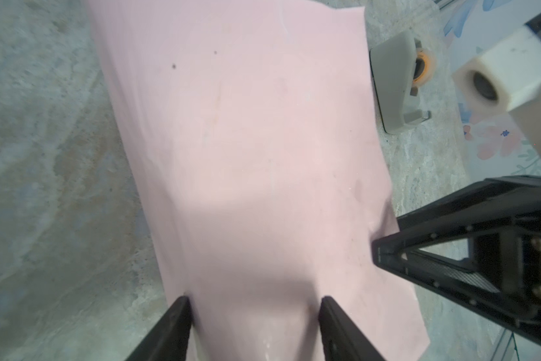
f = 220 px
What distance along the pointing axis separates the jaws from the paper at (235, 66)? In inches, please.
About 1.2 inches, forward only.
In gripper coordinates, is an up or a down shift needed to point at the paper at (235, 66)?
Move the gripper up.
